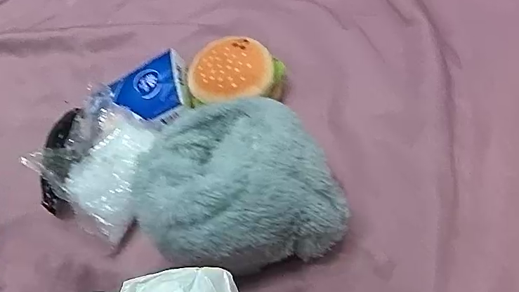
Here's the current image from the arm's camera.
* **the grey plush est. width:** 89 mm.
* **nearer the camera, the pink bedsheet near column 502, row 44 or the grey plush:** The grey plush.
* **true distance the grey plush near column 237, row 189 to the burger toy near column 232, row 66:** 117 mm.
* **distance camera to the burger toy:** 309 mm.
